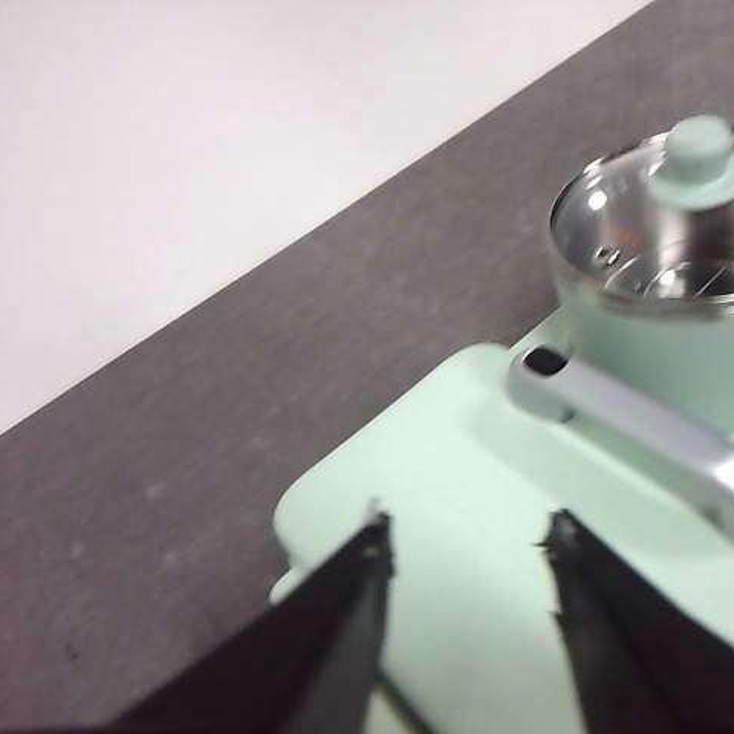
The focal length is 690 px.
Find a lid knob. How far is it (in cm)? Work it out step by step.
Position in the image: (699, 175)
Opposite edges: (650, 189), (732, 148)
Span in pixels = √((732 − 650)² + (189 − 148)²) = 92 px
Real span ≈ 4.3 cm
Depth = focal length × real span / span in pixels = 690 × 4.3 / 92 = 32.2 cm
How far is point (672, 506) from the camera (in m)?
0.306
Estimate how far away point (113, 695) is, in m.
0.405
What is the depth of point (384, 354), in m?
0.568
